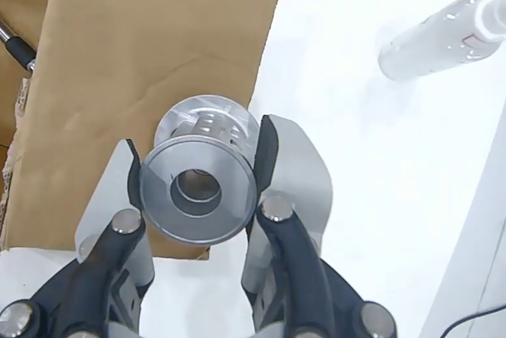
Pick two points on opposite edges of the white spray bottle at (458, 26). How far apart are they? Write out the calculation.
True size ≈ 3.7 cm
Endpoints: (447, 5), (476, 61)
Size in the image = sqrt((476 - 447)^2 + (61 - 5)^2) = 63 px
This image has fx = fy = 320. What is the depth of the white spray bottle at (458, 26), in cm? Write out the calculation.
Distance = focal length * true size / size in the image = 320 * 3.7 / 63 = 18.8 cm
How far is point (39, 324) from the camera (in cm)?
6.5
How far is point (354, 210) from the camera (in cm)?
28.3
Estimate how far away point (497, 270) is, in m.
0.75
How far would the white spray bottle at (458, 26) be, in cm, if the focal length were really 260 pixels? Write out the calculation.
Distance = focal length * true size / size in the image = 260 * 3.7 / 63 = 15.3 cm
